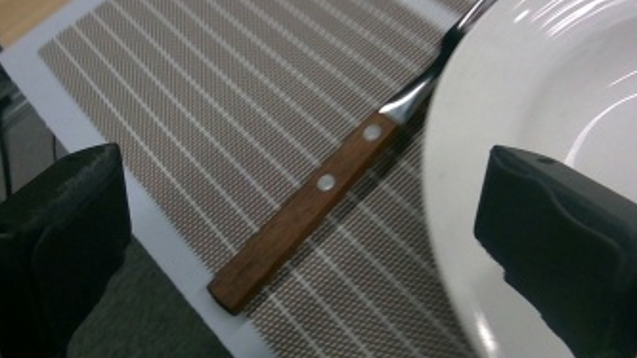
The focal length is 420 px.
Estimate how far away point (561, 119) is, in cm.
16.4
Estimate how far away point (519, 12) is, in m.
0.161
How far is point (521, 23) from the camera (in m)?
0.159
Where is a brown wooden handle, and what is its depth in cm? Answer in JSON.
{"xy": [249, 272], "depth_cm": 16.3}
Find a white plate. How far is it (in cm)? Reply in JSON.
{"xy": [561, 83], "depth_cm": 16.2}
